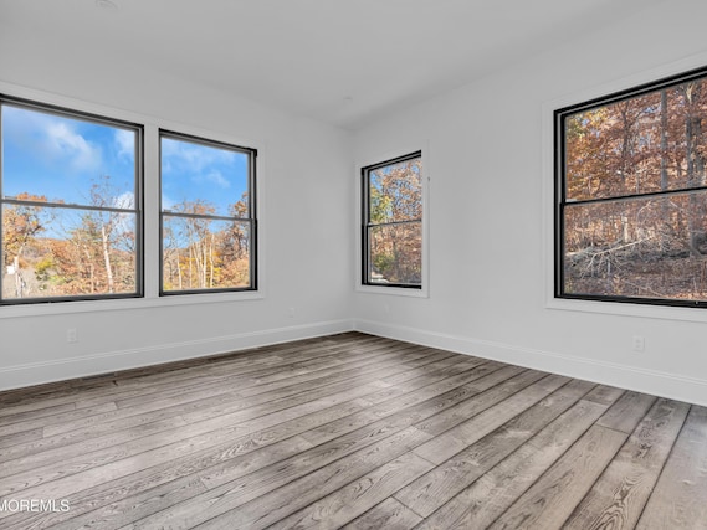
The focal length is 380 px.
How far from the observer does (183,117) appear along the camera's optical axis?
394 cm

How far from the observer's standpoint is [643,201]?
308 cm

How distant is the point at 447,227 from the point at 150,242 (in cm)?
315

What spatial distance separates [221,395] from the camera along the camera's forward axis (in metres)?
2.92

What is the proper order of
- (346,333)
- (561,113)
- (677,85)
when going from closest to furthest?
(677,85)
(561,113)
(346,333)

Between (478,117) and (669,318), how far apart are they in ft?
8.17

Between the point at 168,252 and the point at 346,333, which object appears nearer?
the point at 168,252

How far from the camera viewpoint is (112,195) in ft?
11.7

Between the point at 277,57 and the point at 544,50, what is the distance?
2.45 meters

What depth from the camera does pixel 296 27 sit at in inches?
123

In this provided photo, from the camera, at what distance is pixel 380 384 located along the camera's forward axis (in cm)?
320

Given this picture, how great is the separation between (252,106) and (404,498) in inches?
169

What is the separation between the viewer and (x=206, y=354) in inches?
161

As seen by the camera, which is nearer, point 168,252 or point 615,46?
point 615,46

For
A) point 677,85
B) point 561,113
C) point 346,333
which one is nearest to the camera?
point 677,85

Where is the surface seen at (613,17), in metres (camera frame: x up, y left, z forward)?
(1.94, -2.04, 3.05)

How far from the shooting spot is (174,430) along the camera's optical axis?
7.63ft

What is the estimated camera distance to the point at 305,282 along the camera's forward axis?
5.00 m

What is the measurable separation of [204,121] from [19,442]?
10.7ft

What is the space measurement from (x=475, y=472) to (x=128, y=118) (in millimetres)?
4040

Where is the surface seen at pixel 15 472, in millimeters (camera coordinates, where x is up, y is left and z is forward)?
(-1024, 1669, 1831)

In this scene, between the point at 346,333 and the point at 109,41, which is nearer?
the point at 109,41

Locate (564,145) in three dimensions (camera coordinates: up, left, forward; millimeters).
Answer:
(1078, -1905, 3500)
